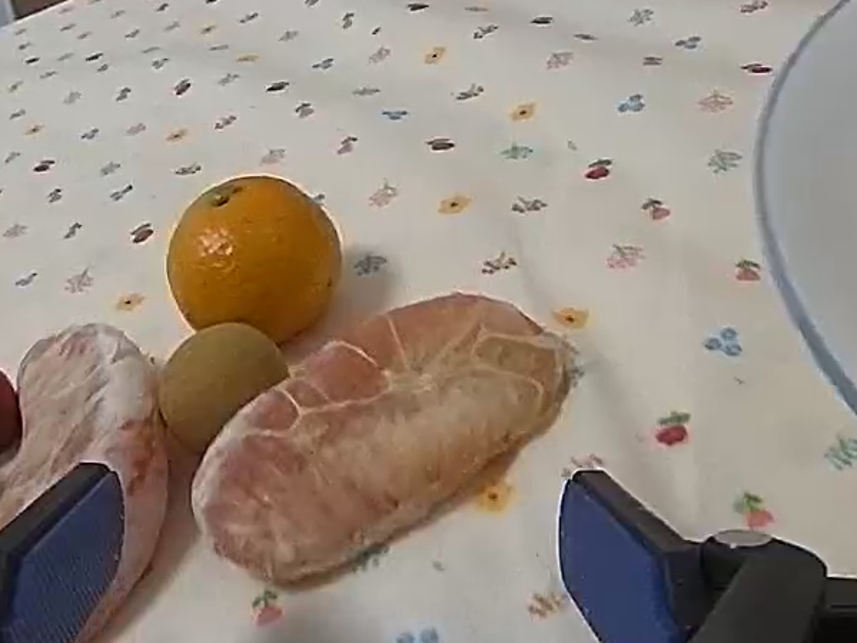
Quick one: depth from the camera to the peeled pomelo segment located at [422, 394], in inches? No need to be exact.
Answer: Approx. 8 in.
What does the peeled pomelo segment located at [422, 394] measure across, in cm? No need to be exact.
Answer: Approx. 4 cm.
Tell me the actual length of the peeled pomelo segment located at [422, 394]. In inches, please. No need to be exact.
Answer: Approx. 3 in.
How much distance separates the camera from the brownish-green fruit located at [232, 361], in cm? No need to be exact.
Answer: Approx. 21 cm.
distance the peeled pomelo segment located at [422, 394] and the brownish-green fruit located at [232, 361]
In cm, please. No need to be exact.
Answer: Approx. 4 cm.
